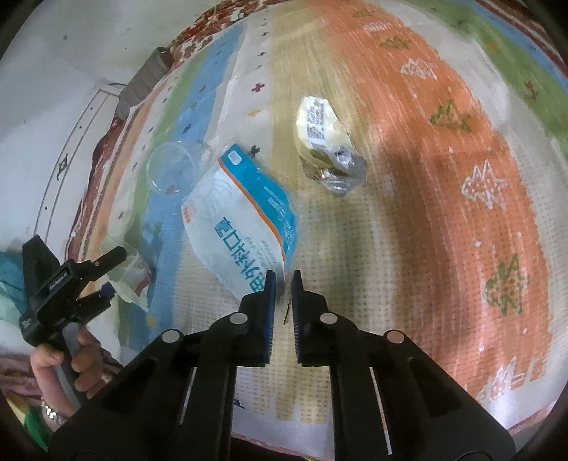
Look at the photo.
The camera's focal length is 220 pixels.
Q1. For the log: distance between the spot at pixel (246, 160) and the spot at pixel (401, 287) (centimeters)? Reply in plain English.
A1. Around 16.8 centimetres, point to point.

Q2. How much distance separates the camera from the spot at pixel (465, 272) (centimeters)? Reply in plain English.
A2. Roughly 9.3 centimetres from the viewpoint.

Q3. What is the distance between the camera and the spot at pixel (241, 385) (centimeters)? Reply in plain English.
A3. Somewhere near 12.8 centimetres.

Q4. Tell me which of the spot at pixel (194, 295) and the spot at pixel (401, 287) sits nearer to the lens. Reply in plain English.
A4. The spot at pixel (401, 287) is nearer the lens.

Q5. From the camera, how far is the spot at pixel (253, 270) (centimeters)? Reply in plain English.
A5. 15.4 centimetres.

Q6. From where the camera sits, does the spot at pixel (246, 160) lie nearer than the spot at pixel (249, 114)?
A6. Yes

